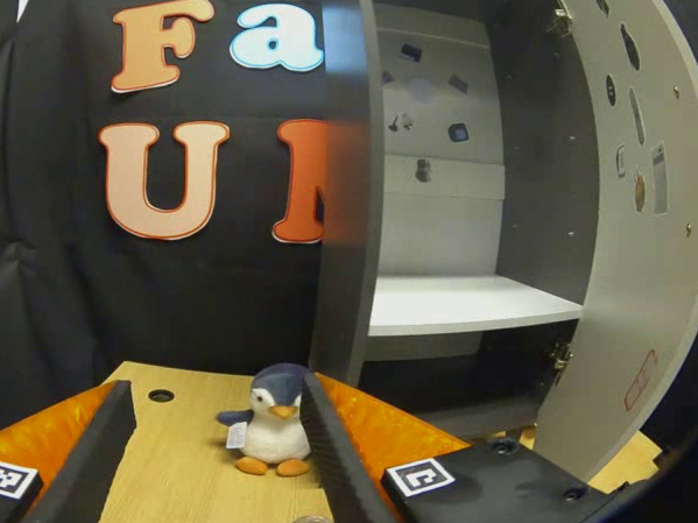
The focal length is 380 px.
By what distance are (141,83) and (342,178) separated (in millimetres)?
634

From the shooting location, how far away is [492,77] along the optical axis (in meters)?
0.70

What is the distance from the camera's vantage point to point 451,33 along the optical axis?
672 mm

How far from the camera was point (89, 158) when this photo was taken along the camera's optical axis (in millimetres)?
726

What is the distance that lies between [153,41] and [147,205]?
514mm

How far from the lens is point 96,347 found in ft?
2.75

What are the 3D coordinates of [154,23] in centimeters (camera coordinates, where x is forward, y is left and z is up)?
(70.1, 46.2, 72.6)

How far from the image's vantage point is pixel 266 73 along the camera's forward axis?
31.08 inches

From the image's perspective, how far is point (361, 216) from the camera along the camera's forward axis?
1.364 feet

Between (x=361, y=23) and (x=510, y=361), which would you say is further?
(x=510, y=361)

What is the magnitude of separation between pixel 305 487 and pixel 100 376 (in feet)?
2.38

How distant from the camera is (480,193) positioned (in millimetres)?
725

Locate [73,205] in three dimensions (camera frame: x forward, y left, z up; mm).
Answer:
(744, 688, 151)

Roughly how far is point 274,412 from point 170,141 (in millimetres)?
708

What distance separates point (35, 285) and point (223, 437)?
0.65 meters

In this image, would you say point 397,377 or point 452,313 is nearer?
point 452,313

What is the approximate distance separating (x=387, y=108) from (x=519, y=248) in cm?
39.5

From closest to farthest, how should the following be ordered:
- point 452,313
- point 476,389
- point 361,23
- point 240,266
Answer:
point 361,23 → point 452,313 → point 476,389 → point 240,266

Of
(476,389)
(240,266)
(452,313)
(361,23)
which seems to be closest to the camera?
(361,23)

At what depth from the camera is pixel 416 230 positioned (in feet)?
2.34

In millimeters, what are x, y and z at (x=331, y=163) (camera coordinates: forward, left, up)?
(631, 25, 191)

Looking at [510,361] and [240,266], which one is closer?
[510,361]

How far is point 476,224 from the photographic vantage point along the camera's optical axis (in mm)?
736
